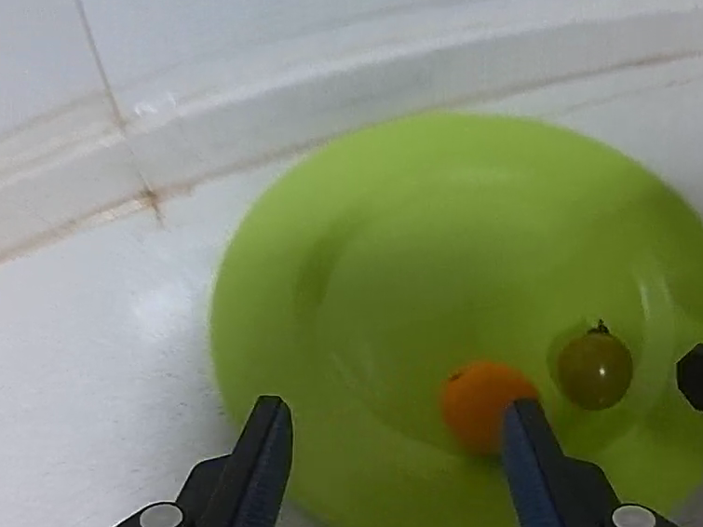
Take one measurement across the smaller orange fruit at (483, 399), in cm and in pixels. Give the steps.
Real size: about 2.9 cm
Endpoints: (456, 437), (509, 365)
Size in the image = sqrt((509 - 456)^2 + (437 - 365)^2) = 89 px
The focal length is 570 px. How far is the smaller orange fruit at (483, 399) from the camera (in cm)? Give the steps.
Depth = focal length * real size / size in the image = 570 * 2.9 / 89 = 18.6 cm
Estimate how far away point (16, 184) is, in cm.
24.4
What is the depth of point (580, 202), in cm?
26.2
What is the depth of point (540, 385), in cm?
20.9
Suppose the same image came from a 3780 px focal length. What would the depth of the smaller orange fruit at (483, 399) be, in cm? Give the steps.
Depth = focal length * real size / size in the image = 3780 * 2.9 / 89 = 123.2 cm
